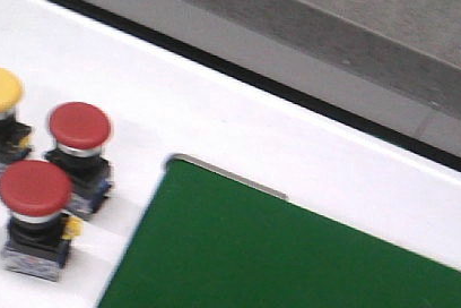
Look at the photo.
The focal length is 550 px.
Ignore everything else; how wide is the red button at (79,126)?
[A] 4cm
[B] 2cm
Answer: [A]
